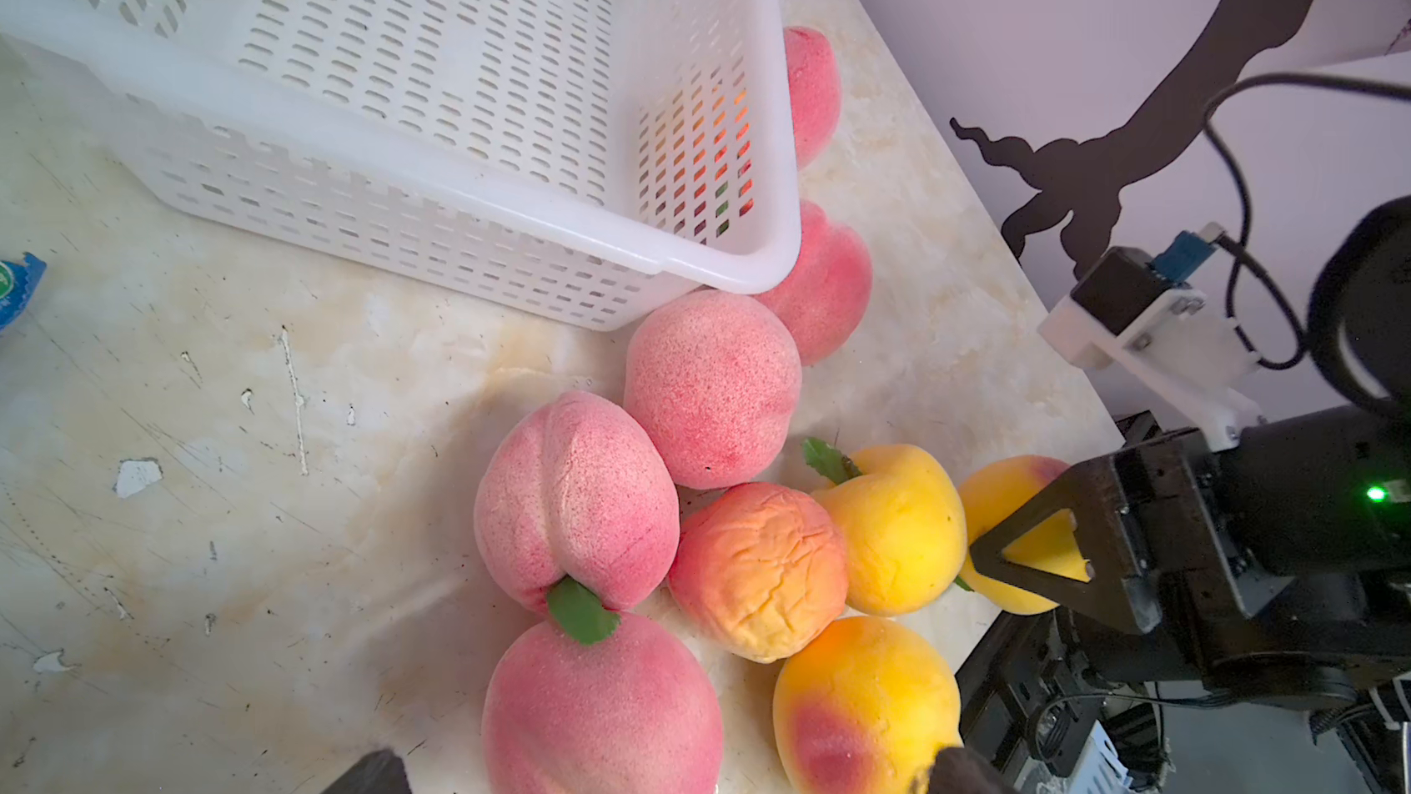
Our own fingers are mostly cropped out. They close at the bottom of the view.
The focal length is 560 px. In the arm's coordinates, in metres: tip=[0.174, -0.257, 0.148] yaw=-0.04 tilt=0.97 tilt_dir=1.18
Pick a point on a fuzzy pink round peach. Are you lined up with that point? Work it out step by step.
Fuzzy pink round peach: at (714, 356)
Going straight down, the gripper lands at: (543, 765)
Offset right in the picture ~ 0.054 m
Offset up in the picture ~ 0.134 m
Picture right, in the arm's axes = (cos(yaw), sin(yaw)) = (cos(-0.04), sin(-0.04)) = (0.999, -0.040)
Picture up, in the arm's axes = (-sin(yaw), cos(yaw)) = (0.040, 0.999)
Move = offset right * picture right + offset up * picture up = 0.054 * (0.999, -0.040) + 0.134 * (0.040, 0.999) = (0.059, 0.132) m
Goal = tip + move = (0.174, -0.257) + (0.059, 0.132) = (0.233, -0.125) m
Distance to move = sqrt(0.059**2 + 0.132**2) = 0.145 m
Lined up (within 0.02 m)? 0.145 >= 0.02, so no
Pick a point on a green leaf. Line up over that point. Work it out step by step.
Green leaf: at (585, 620)
Going straight down, the gripper lands at: (543, 765)
Offset right in the picture ~ 0.008 m
Offset up in the picture ~ 0.036 m
Picture right, in the arm's axes = (cos(yaw), sin(yaw)) = (cos(-0.04), sin(-0.04)) = (0.999, -0.040)
Picture up, in the arm's axes = (-sin(yaw), cos(yaw)) = (0.040, 0.999)
Move = offset right * picture right + offset up * picture up = 0.008 * (0.999, -0.040) + 0.036 * (0.040, 0.999) = (0.009, 0.036) m
Goal = tip + move = (0.174, -0.257) + (0.009, 0.036) = (0.183, -0.221) m
Distance to move = sqrt(0.009**2 + 0.036**2) = 0.037 m
Lined up before the move (within 0.02 m)? 0.037 >= 0.02, so no
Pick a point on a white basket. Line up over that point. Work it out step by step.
White basket: at (535, 148)
Going straight down, the gripper lands at: (543, 765)
Offset right in the picture ~ -0.013 m
Offset up in the picture ~ 0.279 m
Picture right, in the arm's axes = (cos(yaw), sin(yaw)) = (cos(-0.04), sin(-0.04)) = (0.999, -0.040)
Picture up, in the arm's axes = (-sin(yaw), cos(yaw)) = (0.040, 0.999)
Move = offset right * picture right + offset up * picture up = -0.013 * (0.999, -0.040) + 0.279 * (0.040, 0.999) = (-0.002, 0.279) m
Goal = tip + move = (0.174, -0.257) + (-0.002, 0.279) = (0.172, 0.022) m
Distance to move = sqrt((-0.002)**2 + 0.279**2) = 0.279 m
Lined up before the move (within 0.02 m)? 0.279 >= 0.02, so no
